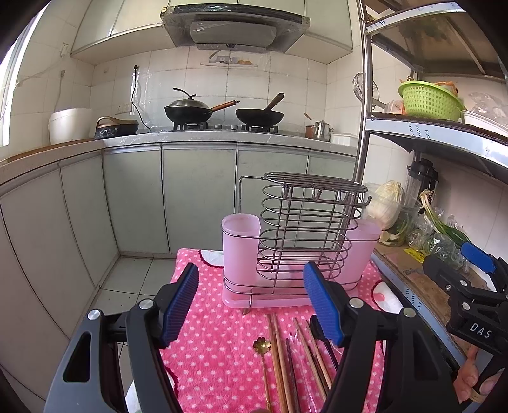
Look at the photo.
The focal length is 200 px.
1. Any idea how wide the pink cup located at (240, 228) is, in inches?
I'd say 2.1 in.
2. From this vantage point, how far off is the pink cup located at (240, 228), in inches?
Around 11.5 in.
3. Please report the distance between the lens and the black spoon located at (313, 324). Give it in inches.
Around 11.6 in.
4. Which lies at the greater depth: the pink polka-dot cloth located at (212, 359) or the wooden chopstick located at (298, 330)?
I think the wooden chopstick.
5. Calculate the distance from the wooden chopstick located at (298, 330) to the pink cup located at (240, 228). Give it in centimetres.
Looks like 20.4 cm.
